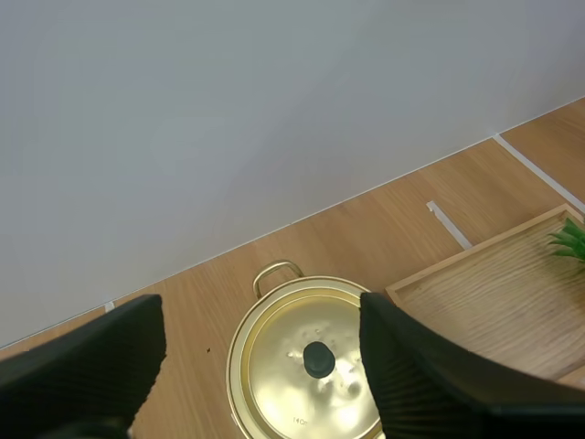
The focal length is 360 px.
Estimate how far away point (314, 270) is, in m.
0.461
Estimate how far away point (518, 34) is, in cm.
39.4
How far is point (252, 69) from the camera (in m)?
0.293
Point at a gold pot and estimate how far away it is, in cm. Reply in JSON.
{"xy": [295, 375], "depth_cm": 31.7}
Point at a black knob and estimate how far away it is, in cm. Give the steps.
Pixel: (317, 357)
Opposite edges: (307, 345), (327, 374)
Size in the image = √((327 - 307)² + (374 - 345)²) = 35 px
Real size ≈ 3.2 cm
Depth = focal length · real size / size in the image = 360 · 3.2 / 35 = 32.9 cm
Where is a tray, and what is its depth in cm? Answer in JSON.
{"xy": [506, 299], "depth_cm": 40.0}
